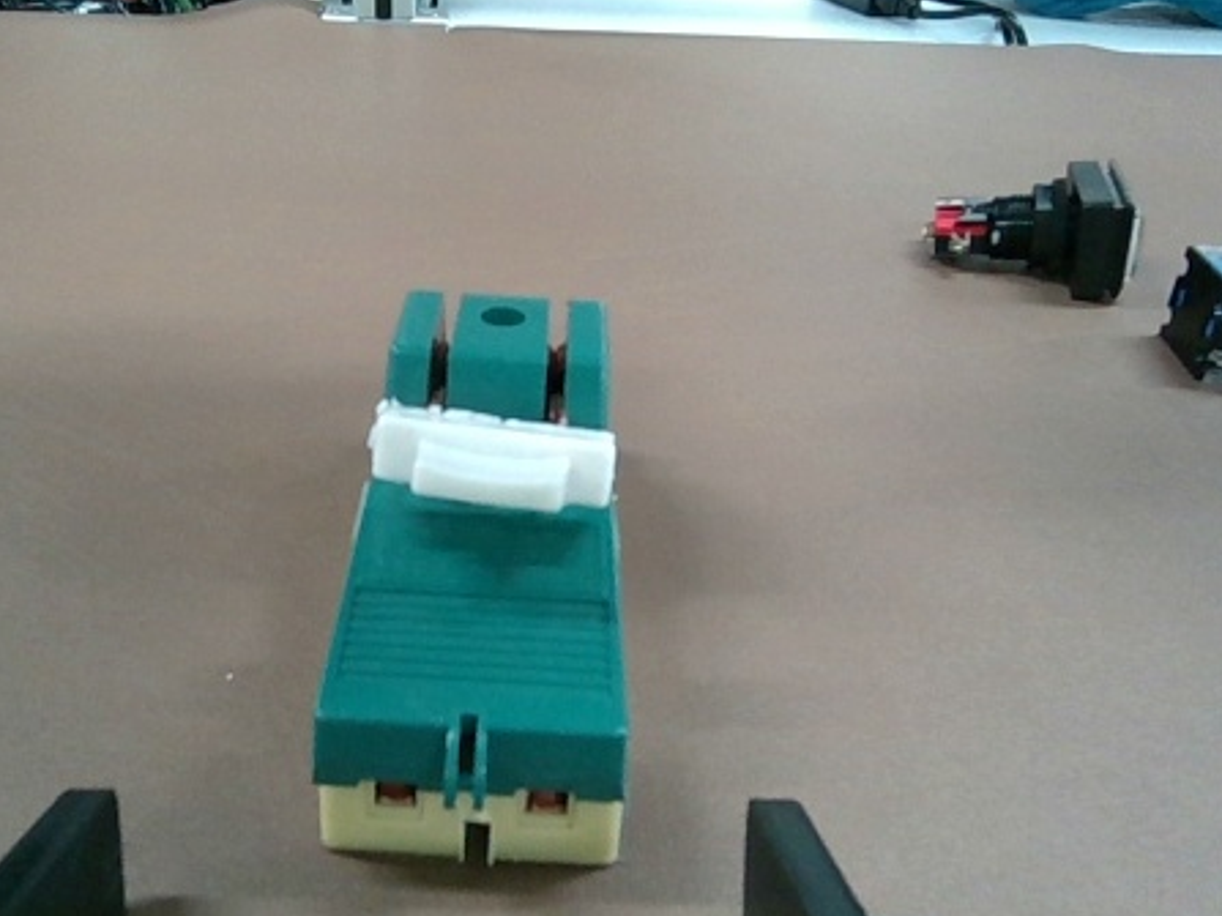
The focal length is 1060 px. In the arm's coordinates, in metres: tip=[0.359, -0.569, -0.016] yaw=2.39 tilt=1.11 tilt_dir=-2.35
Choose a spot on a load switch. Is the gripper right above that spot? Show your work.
Load switch: pixel (482, 611)
Going straight down, the gripper lands at: (434, 858)
Offset right in the image ≈ 0.006 m
Offset up in the image ≈ 0.017 m
Image right, in the arm's axes = (cos(yaw), sin(yaw)) = (cos(2.39), sin(2.39)) = (-0.731, 0.683)
Image up, in the arm's axes = (-sin(yaw), cos(yaw)) = (-0.683, -0.731)
Move = offset right * image right + offset up * image up = 0.006 * (-0.731, 0.683) + 0.017 * (-0.683, -0.731) = (-0.016, -0.008) m
Goal = tip + move = (0.359, -0.569) + (-0.016, -0.008) = (0.343, -0.577) m
Length of the move = sqrt((-0.016)^2 + (-0.008)^2) = 0.018 m
Lined up (within 0.02 m)? 0.018 < 0.02, so yes
